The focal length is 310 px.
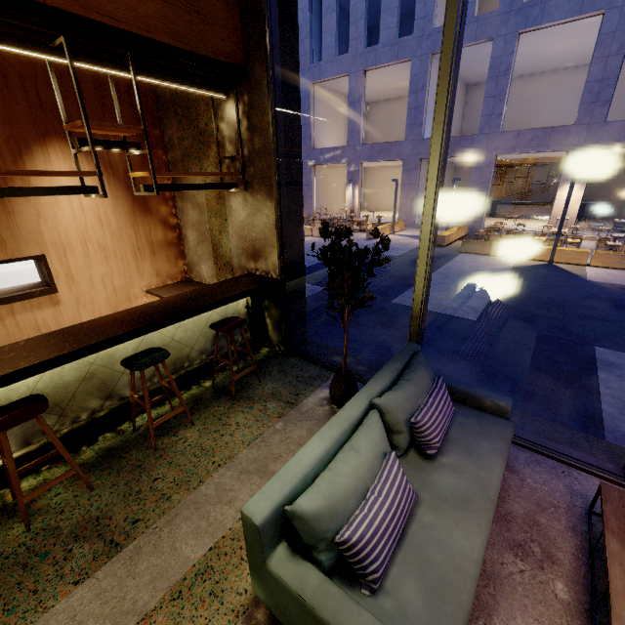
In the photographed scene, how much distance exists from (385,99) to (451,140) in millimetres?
11809

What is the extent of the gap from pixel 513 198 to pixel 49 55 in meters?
27.0

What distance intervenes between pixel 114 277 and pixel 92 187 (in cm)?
231

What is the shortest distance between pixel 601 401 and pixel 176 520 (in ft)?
17.7

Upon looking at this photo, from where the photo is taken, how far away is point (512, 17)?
14.2 metres

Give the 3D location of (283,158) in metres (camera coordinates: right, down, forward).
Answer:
(-0.36, -1.94, 3.95)

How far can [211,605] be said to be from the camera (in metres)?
1.99

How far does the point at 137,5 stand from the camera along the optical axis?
2.74 metres

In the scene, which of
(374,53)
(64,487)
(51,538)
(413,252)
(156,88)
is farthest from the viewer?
(374,53)

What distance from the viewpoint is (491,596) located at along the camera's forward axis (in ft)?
6.59

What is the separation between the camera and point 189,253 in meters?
5.67

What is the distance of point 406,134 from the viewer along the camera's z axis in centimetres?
1842

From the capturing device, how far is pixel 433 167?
2799mm

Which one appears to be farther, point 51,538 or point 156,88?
point 156,88

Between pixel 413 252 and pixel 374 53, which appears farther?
pixel 374 53

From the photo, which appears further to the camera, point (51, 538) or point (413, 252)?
point (413, 252)

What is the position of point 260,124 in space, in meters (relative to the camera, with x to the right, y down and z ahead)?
(-0.64, -2.29, 3.81)

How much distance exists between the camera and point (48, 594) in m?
2.06

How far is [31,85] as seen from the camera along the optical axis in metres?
3.76

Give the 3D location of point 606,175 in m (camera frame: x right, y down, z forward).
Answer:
(18.39, -8.57, 19.52)

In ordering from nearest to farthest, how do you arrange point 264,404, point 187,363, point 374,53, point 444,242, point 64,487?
point 64,487 < point 264,404 < point 187,363 < point 444,242 < point 374,53

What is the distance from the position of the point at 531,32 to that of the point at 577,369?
1756 cm

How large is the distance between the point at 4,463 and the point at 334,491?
2715 millimetres
